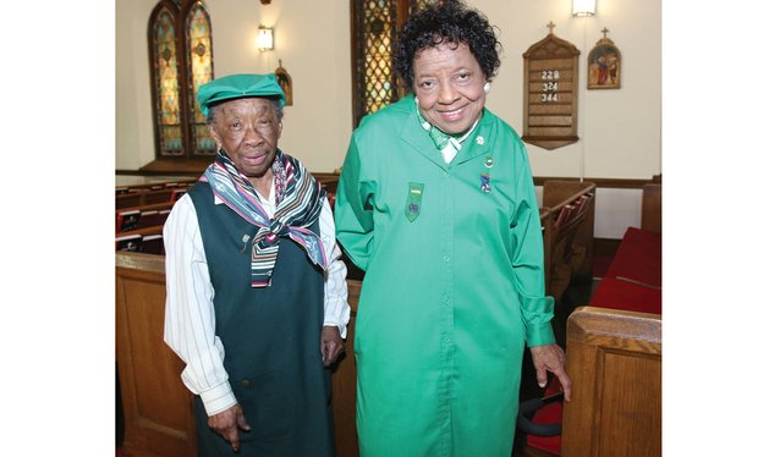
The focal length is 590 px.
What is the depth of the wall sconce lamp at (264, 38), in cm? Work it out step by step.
Edges: (263, 25), (263, 51)
True span ≈ 38.2 cm
Span in the image = 51 − 25 = 26 px
Distance = focal length × true span / span in the image = 590 × 38.2 / 26 = 866.8 cm
